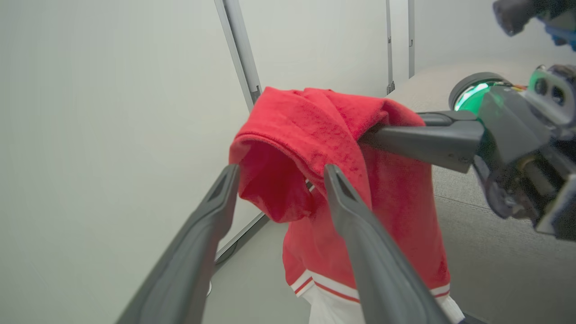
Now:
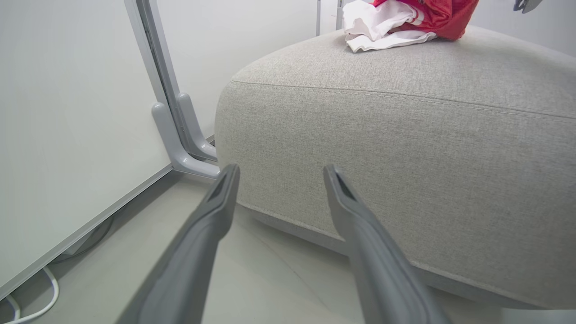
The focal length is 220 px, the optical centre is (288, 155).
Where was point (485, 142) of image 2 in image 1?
[478, 231]
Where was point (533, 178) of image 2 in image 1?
[513, 259]
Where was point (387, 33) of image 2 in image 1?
hidden
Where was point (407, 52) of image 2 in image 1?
hidden
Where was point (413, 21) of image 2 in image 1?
hidden
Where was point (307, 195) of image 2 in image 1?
hidden
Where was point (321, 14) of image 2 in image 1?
[394, 55]
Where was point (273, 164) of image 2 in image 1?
hidden
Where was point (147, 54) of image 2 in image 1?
hidden
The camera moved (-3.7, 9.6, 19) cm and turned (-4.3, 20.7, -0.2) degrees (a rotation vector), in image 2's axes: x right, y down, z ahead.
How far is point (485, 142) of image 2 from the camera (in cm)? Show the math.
Match in image 1: (478, 231)
Lens distortion: too large to triangulate
Depth ≈ 19.7 cm
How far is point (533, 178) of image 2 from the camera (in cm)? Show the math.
Match in image 1: (513, 259)
Lens distortion: too large to triangulate
Depth ≈ 18.6 cm
